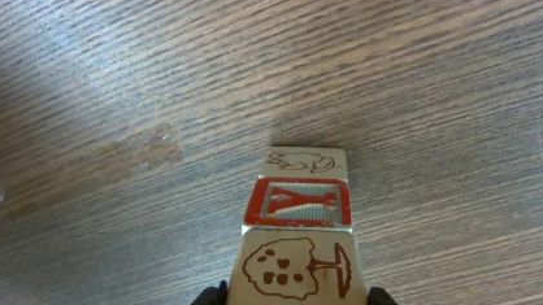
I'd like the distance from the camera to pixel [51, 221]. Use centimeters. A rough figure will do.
20

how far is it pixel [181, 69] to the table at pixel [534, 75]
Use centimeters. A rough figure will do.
13

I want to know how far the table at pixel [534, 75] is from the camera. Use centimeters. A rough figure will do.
15

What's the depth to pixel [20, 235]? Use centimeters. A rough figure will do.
20

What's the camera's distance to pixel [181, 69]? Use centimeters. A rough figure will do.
16

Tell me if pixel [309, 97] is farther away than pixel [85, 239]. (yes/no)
No

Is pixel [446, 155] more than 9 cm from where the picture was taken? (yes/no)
Yes

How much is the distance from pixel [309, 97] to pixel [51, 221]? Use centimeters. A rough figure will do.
13

